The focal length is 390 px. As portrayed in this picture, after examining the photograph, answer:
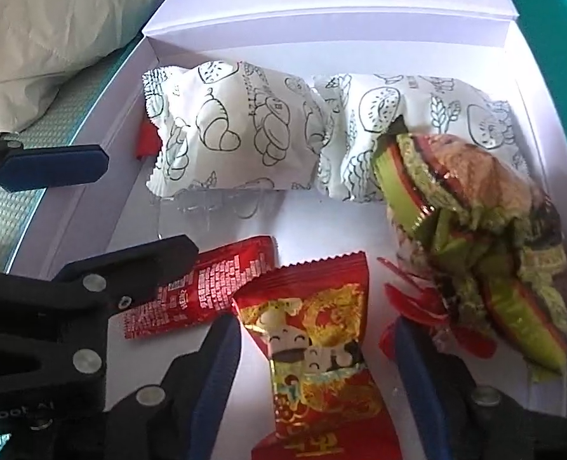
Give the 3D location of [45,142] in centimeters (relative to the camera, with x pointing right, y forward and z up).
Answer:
(-21.3, 29.3, 7.5)

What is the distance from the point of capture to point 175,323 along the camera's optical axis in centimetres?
16.6

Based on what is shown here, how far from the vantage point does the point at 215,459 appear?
0.455 feet

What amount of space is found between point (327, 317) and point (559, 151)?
106mm

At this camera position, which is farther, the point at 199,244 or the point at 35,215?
the point at 199,244

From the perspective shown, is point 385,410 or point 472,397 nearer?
point 472,397

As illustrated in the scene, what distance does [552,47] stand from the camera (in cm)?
21.1

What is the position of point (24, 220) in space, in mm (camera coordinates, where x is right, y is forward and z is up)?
(-195, 246, 6)

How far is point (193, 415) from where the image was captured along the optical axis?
0.07 metres

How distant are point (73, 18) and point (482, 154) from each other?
35.5cm

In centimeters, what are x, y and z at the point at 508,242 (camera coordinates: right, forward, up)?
(5.9, 9.1, -0.4)

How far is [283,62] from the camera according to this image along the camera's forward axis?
0.21 m

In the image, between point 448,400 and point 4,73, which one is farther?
point 4,73

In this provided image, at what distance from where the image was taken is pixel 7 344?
7.0cm

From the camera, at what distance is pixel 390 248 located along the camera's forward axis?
16.6cm

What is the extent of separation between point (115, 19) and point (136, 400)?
13.44 inches

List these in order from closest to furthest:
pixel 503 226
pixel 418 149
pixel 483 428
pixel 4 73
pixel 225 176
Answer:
pixel 483 428 < pixel 503 226 < pixel 418 149 < pixel 225 176 < pixel 4 73

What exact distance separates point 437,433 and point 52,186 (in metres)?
0.17

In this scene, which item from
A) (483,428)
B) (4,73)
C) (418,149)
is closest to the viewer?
(483,428)

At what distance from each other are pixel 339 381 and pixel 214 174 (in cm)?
8.7

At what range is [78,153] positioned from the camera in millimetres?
155

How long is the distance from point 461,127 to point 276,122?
0.07 meters

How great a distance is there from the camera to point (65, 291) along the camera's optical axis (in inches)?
3.60
